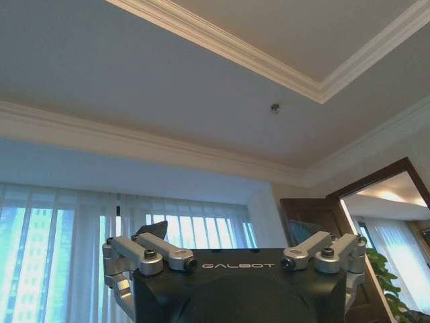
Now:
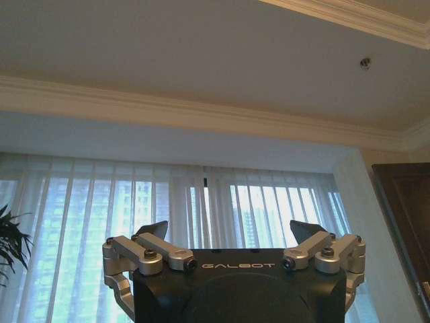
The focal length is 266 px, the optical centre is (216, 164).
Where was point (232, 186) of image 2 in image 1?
[148, 215]
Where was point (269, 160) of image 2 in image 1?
[187, 190]
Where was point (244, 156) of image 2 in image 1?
[161, 185]
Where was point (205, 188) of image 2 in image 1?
[118, 217]
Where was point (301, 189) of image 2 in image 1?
[217, 219]
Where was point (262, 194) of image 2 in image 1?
[179, 224]
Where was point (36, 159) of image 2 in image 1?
out of view
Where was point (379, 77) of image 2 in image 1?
[286, 122]
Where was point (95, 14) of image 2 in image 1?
out of view
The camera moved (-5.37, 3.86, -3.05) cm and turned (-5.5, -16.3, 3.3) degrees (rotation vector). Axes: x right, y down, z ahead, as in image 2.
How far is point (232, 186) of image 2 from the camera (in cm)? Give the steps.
Match in image 1: (148, 215)
Lens distortion: small
With the camera's turn undone = (148, 215) rotated by (5.5, 16.3, -3.3) degrees = (228, 189)
Shift in x = 228 - 232 = -4 px, too small to triangulate
Depth by eye ≈ 303.7 cm
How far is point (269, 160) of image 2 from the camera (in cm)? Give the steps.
Match in image 1: (187, 190)
Lens distortion: small
With the camera's turn undone = (187, 190) rotated by (5.5, 16.3, -3.3) degrees = (264, 164)
Shift in x = 264 - 269 = -5 px, too small to triangulate
Depth by eye ≈ 272.8 cm
